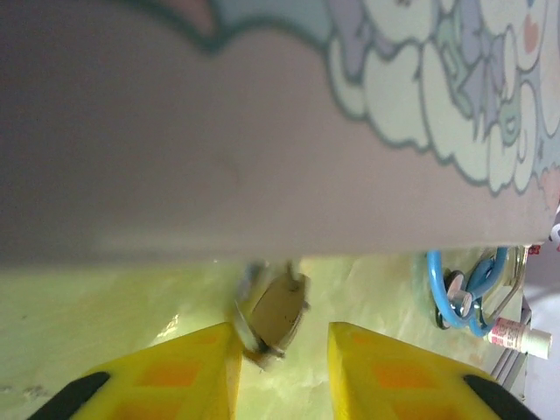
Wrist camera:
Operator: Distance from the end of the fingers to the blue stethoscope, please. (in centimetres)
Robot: 27.3
